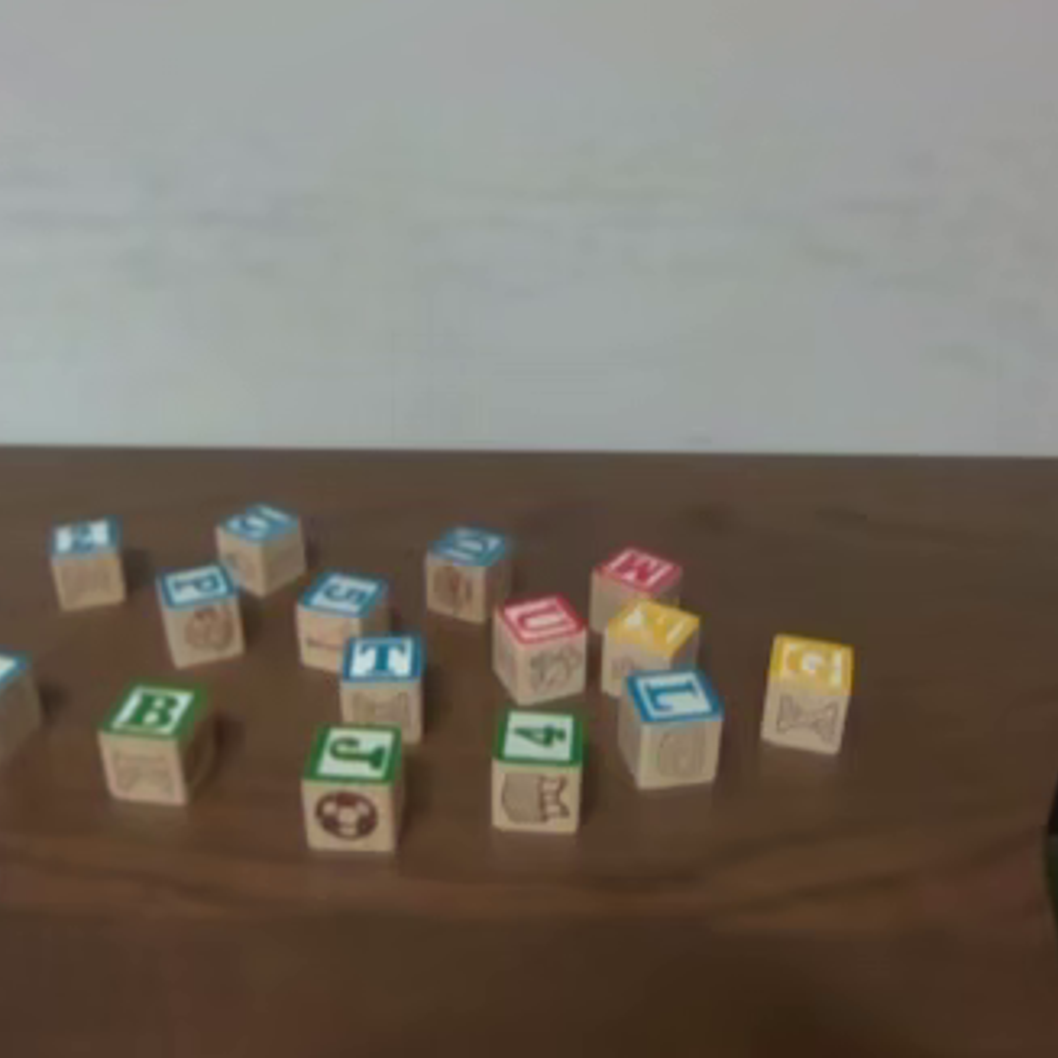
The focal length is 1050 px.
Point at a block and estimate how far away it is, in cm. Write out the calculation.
Position in the image: (357, 752)
Endpoints: (352, 726), (352, 852)
Span in the image = 852 − 726 = 126 px
True span ≈ 4.2 cm
Distance = focal length × true span / span in the image = 1050 × 4.2 / 126 = 35.0 cm
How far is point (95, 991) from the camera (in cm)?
30.7
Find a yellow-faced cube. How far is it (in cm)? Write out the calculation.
Position in the image: (810, 664)
Endpoints: (798, 749), (816, 640)
Span in the image = √((816 − 798)² + (749 − 640)²) = 110 px
True span ≈ 4.2 cm
Distance = focal length × true span / span in the image = 1050 × 4.2 / 110 = 40.1 cm
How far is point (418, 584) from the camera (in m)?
0.509
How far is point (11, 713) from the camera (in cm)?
39.5
